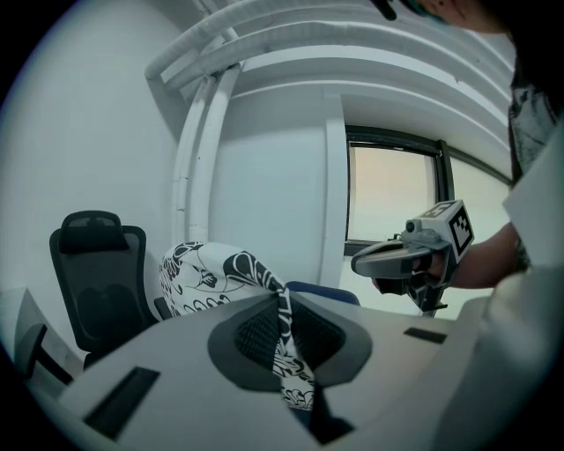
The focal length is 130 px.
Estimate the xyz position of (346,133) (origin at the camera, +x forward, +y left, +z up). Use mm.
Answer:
(787, -461, 662)

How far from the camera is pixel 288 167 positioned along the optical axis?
2.111 feet

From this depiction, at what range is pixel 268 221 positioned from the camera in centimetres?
68.0

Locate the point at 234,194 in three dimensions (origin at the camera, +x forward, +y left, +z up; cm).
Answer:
(72.5, 27.1, 18.0)

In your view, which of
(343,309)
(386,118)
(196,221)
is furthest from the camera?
(386,118)

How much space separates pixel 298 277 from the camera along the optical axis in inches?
25.72

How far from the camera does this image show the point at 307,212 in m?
0.629

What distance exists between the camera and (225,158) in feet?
2.416

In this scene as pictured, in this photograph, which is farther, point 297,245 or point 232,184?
point 232,184

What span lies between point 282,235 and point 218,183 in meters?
0.503

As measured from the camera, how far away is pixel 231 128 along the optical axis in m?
0.723

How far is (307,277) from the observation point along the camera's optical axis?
64.1 centimetres

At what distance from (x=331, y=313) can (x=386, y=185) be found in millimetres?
1088

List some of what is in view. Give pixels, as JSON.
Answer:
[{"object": "cushion", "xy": [212, 274]}]

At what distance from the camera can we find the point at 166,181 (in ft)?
2.439

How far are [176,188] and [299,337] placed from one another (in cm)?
75.9

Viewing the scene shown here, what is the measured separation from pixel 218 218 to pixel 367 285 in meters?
1.124

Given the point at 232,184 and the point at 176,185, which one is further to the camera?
the point at 232,184
